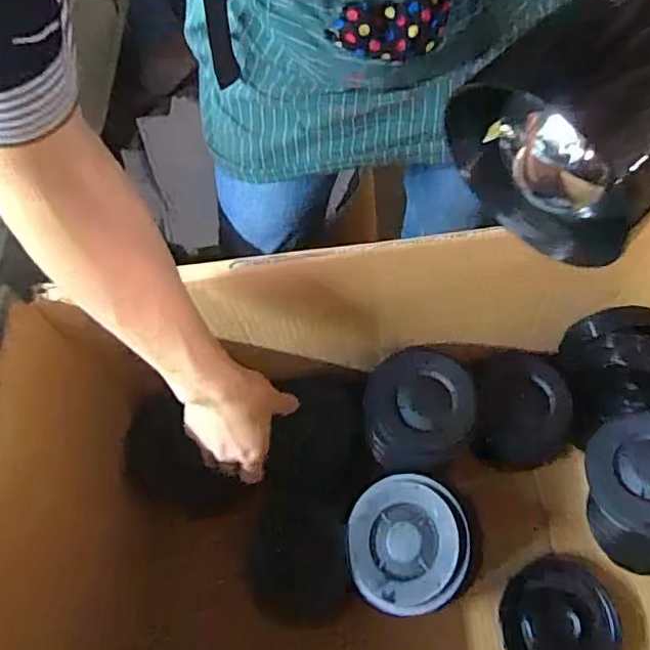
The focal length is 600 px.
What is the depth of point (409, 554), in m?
0.580
